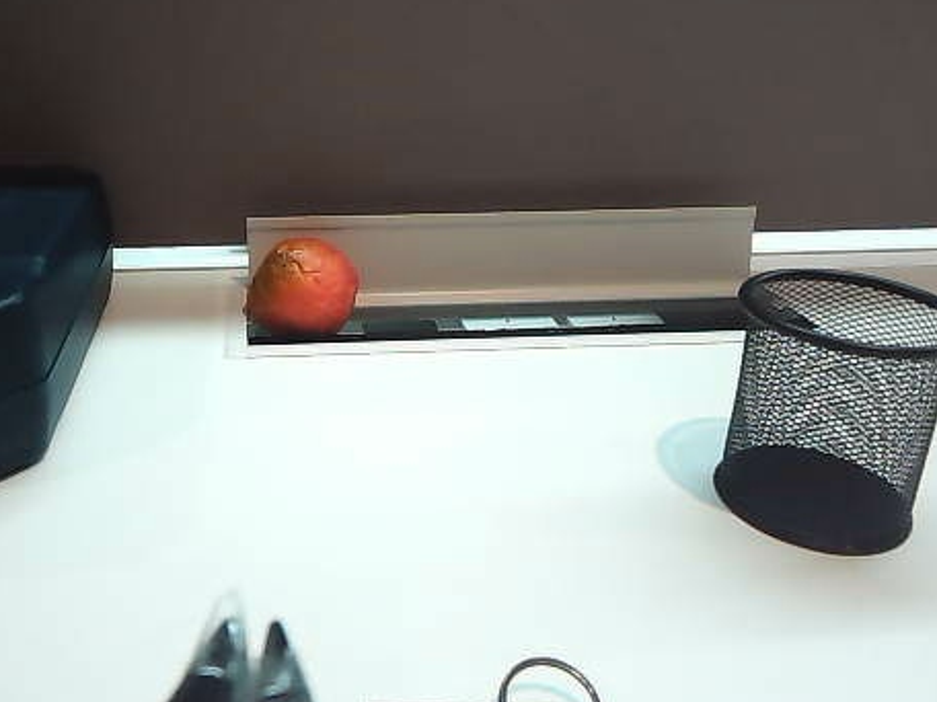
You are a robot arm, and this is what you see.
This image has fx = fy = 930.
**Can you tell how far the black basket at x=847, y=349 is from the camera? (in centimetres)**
36.7 centimetres

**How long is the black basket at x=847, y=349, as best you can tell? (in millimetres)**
127 millimetres

